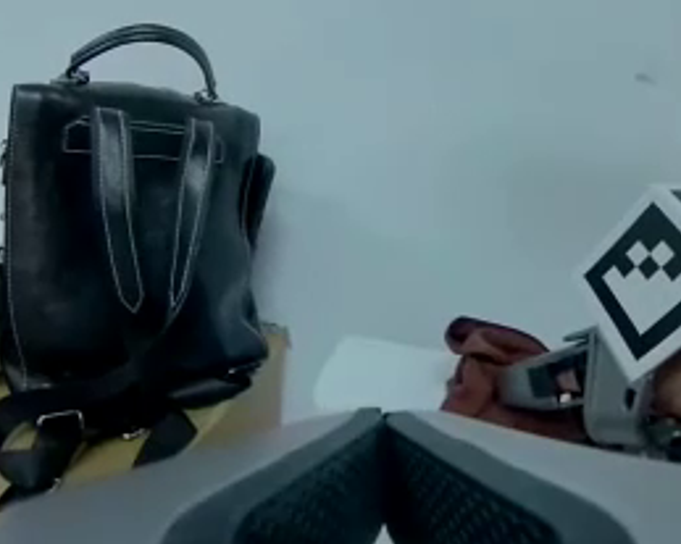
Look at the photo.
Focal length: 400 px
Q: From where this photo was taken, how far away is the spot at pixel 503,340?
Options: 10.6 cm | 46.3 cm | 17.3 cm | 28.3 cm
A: 28.3 cm
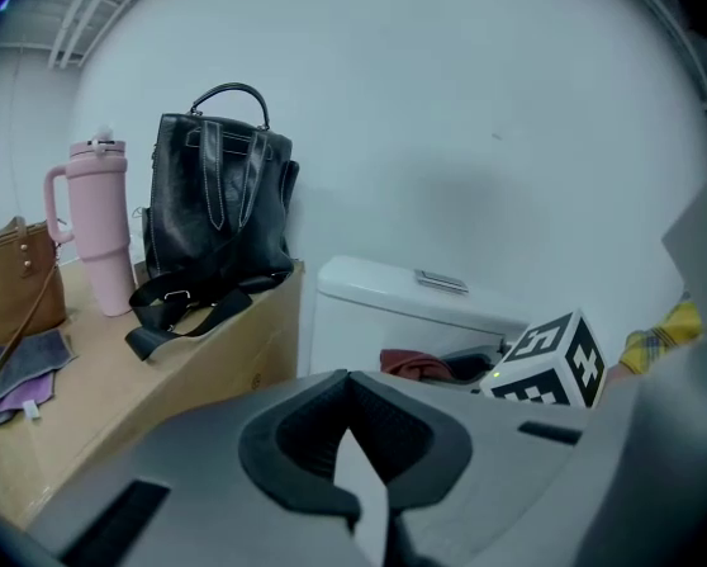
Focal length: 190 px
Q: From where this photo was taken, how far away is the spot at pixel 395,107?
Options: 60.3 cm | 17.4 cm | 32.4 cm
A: 32.4 cm
